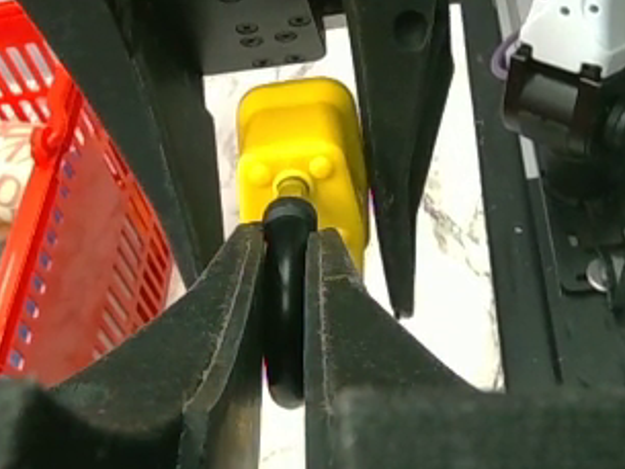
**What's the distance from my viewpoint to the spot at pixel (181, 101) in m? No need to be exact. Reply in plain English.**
The depth is 0.21 m.

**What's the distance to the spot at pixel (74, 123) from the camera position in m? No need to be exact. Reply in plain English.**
0.49 m, roughly.

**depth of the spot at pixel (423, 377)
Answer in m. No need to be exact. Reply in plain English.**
The camera is 0.08 m from the spot at pixel (423, 377).

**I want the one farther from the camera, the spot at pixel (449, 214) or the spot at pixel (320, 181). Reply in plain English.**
The spot at pixel (449, 214) lies farther out.

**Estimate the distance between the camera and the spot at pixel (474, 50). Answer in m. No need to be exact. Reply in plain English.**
0.75 m or so.

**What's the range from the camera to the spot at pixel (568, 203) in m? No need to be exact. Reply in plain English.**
About 0.61 m from the camera.

